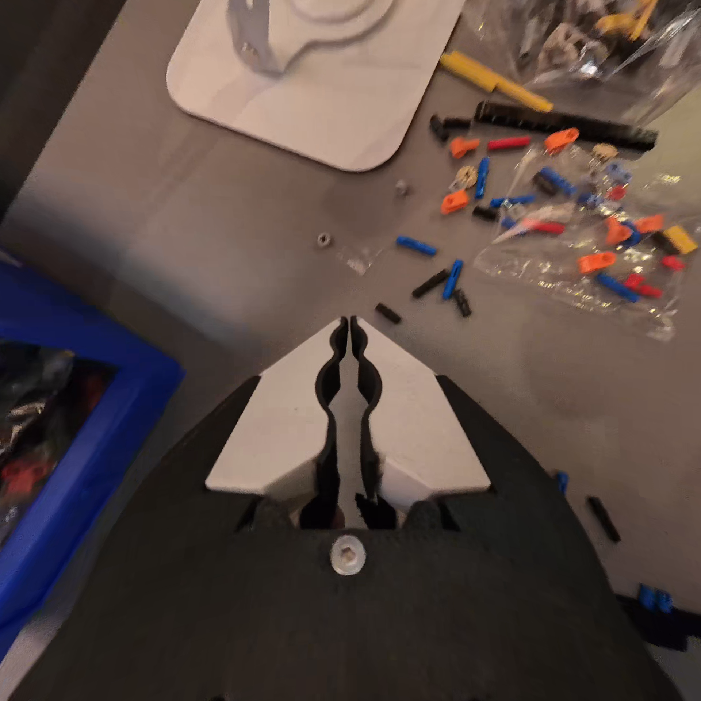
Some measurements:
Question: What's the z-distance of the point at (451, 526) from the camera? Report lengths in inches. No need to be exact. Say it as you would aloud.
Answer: Two inches.

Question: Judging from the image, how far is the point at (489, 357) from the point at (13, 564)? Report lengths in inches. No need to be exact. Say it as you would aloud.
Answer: Ten inches.

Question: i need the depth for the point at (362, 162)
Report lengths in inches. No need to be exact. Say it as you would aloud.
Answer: Seven inches.

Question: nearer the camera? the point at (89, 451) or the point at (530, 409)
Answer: The point at (89, 451).

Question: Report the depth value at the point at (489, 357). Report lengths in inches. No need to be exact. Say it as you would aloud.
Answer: Seven inches.

